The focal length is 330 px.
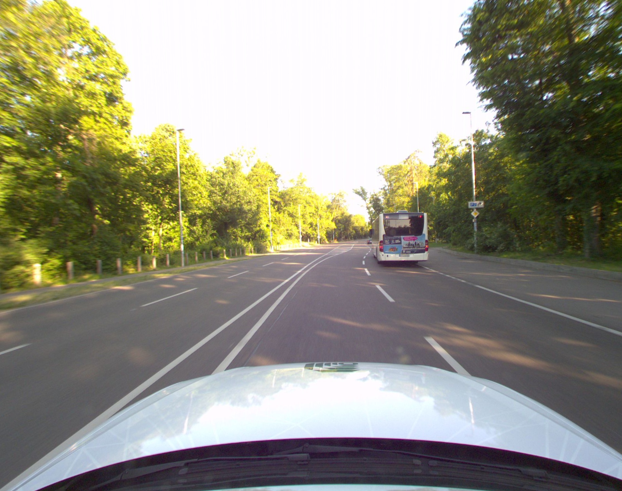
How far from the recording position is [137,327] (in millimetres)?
6270

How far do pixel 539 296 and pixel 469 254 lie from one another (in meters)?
16.3

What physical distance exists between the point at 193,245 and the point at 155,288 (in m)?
26.0

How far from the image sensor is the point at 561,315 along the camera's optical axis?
628 centimetres

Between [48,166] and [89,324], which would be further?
[48,166]

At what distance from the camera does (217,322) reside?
642 centimetres

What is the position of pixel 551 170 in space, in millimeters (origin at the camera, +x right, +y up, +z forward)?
(11833, 3641, 15484)

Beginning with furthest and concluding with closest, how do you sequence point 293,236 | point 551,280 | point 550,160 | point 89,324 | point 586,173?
1. point 293,236
2. point 550,160
3. point 586,173
4. point 551,280
5. point 89,324

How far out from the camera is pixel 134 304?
8.74 metres

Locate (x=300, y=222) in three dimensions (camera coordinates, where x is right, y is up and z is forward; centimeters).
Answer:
(-242, 555, 8002)

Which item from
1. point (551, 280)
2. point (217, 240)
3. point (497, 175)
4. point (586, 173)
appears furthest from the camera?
point (217, 240)

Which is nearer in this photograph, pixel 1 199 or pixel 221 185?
pixel 1 199

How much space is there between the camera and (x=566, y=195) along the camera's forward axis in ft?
48.8

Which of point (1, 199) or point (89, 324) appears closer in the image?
point (89, 324)

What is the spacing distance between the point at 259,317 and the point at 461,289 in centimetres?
628

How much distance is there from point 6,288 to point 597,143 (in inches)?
967

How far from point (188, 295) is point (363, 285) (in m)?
5.50

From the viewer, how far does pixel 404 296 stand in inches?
346

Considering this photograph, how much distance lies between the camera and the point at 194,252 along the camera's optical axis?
31.6 m

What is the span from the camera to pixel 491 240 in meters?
21.2

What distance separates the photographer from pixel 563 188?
43.4ft

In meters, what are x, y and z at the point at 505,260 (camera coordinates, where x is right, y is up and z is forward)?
(10.94, -0.81, 17.98)

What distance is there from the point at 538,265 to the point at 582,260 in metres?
1.68
